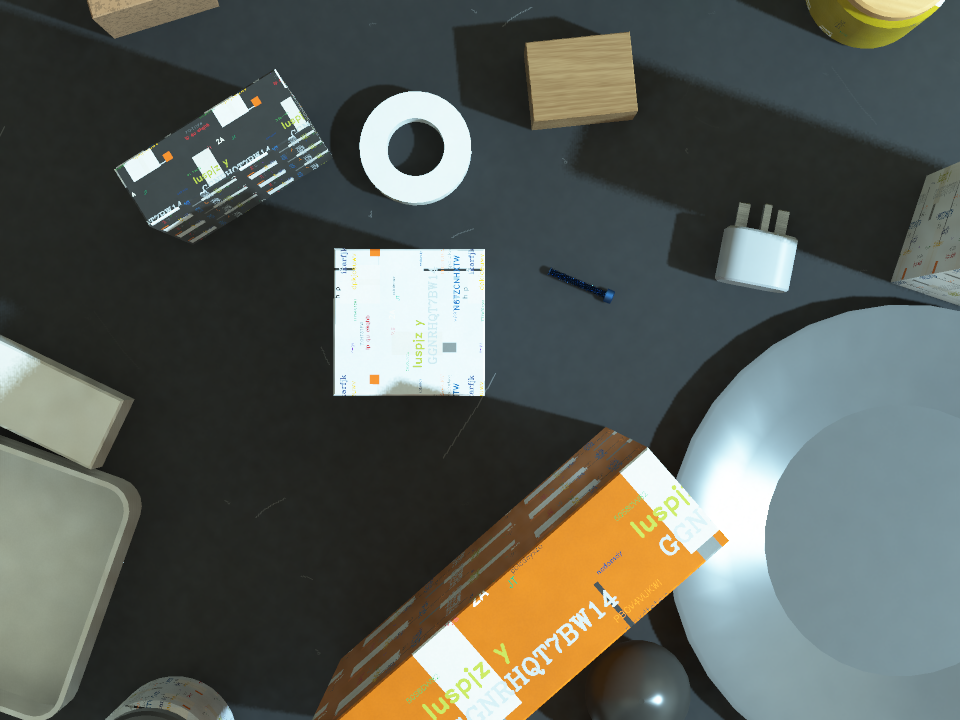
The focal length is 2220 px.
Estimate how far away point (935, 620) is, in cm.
123.9
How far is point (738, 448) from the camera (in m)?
1.230
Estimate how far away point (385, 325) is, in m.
1.041
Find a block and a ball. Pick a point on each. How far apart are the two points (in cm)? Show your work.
Block: pixel (580, 80), depth ≈ 119.9 cm
Ball: pixel (637, 684), depth ≈ 118.7 cm
Gap in the image plane ≈ 32.5 cm
Depth gap = 119.9 - 118.7 = 1.2 cm
Straight-line distance = √(gap in the image plane² + depth gap²) = √(32.5² + 1.2²) = 32.5 cm
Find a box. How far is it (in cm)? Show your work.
Location: (409, 322)
Edge pixels: (334, 322), (484, 322)
Apparent size = 484 - 334 = 150 px
Real size ≈ 7.0 cm
Distance from the camera = focal length × real size / apparent size = 2220 × 7.0 / 150 = 103.6 cm
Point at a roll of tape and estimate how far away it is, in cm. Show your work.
Location: (396, 118)
Edge pixels: (415, 91), (415, 204)
Apparent size = 204 - 91 = 113 px
Real size ≈ 6.2 cm
Distance from the camera = focal length × real size / apparent size = 2220 × 6.2 / 113 = 121.8 cm
